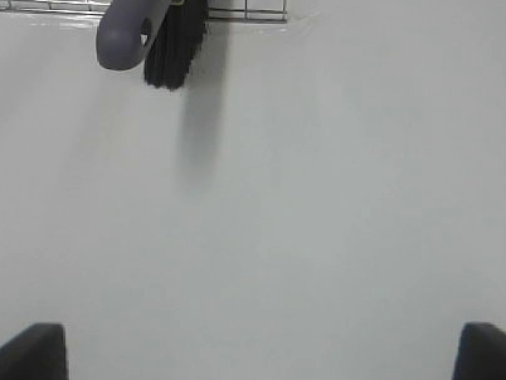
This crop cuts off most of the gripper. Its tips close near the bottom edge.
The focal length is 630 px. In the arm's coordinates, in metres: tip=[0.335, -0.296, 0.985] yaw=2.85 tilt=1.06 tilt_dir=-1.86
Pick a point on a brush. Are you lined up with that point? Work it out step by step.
Brush: at (160, 1)
Spot straight below the gripper: below the image
Gap right in the image: about -0.057 m
Gap up in the image: about 0.292 m
Image right, in the arm's axes = (cos(yaw), sin(yaw)) = (cos(2.85), sin(2.85)) = (-0.958, 0.287)
Image up, in the arm's axes = (-sin(yaw), cos(yaw)) = (-0.287, -0.958)
Move = gap right * image right + gap up * image up = -0.057 * (-0.958, 0.287) + 0.292 * (-0.287, -0.958) = (-0.029, -0.296) m
Target = tip + move = (0.335, -0.296) + (-0.029, -0.296) = (0.306, -0.592) m
Distance to move = sqrt((-0.029)^2 + (-0.296)^2) = 0.297 m
Lined up (within 0.02 m)? 0.297 >= 0.02, so no
